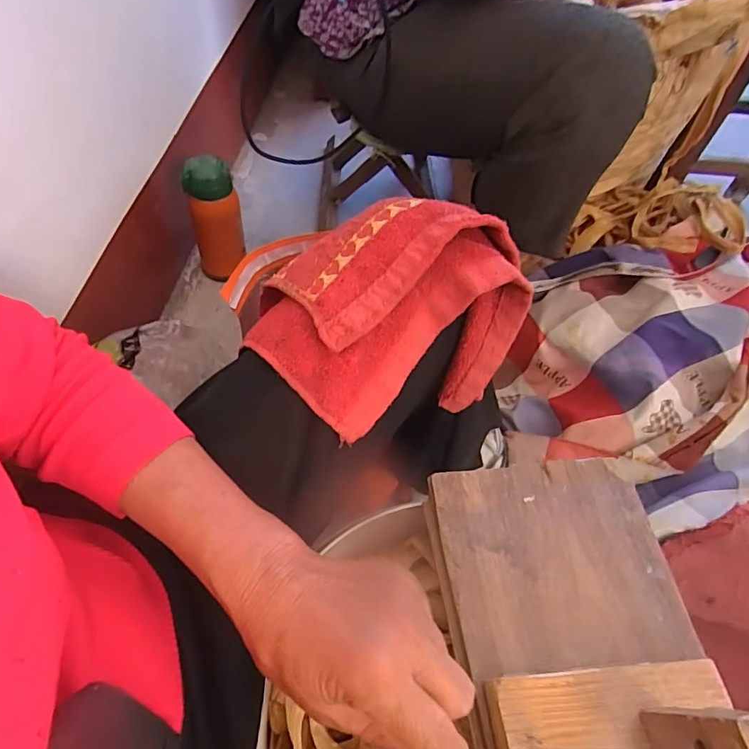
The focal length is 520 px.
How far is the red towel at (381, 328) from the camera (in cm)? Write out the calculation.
Edges: (296, 392), (507, 228)
Physical size ≈ 19.1 cm
Apparent size = √((507 - 296)² + (392 - 228)²) = 267 px
Distance from the camera = focal length × physical size / apparent size = 520 × 19.1 / 267 = 37.2 cm
